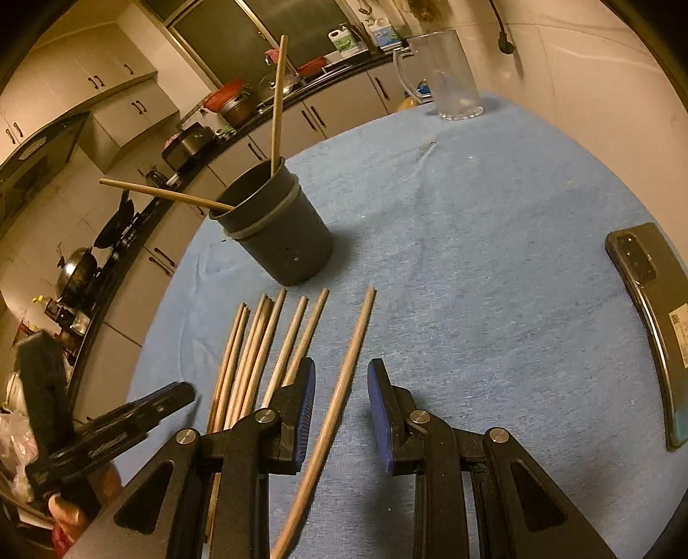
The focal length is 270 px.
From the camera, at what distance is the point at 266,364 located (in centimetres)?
21.5

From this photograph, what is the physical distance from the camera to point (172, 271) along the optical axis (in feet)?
3.445

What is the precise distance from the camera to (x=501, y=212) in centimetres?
18.5

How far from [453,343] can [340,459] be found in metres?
0.100

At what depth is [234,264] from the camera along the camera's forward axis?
0.345m

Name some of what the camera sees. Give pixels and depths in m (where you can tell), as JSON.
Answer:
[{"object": "phone", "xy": [650, 317]}, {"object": "lone outermost stick", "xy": [344, 378], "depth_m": 0.171}, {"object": "clear jug", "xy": [452, 73]}]

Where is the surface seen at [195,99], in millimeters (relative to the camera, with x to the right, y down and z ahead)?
(-1096, -1504, 1364)

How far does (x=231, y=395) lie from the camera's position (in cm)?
21.5

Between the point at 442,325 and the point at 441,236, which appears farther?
the point at 441,236

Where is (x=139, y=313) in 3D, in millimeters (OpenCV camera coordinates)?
(-811, 67, 850)

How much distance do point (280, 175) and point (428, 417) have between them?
0.189 metres

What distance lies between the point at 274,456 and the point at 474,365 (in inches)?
4.76

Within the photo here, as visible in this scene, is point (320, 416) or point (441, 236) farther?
point (441, 236)

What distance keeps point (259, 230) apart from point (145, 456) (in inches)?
12.14

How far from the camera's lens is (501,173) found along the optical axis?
0.209 m

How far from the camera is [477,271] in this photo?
0.169 meters

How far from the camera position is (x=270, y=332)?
0.229 metres

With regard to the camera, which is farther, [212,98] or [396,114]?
[212,98]
